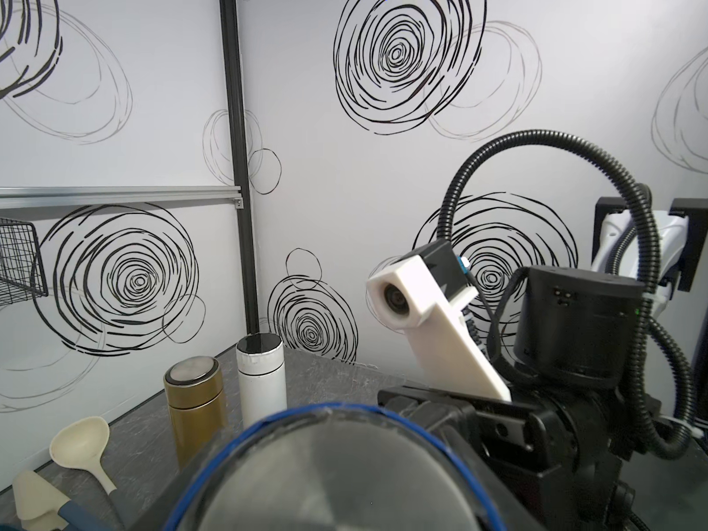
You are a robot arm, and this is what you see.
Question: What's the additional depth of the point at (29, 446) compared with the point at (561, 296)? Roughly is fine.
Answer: 11 inches

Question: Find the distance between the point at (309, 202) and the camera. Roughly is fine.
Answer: 31 inches

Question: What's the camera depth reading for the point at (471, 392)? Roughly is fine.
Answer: 6 inches

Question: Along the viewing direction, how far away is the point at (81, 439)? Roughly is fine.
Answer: 19 inches

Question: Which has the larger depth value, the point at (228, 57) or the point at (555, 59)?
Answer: The point at (228, 57)

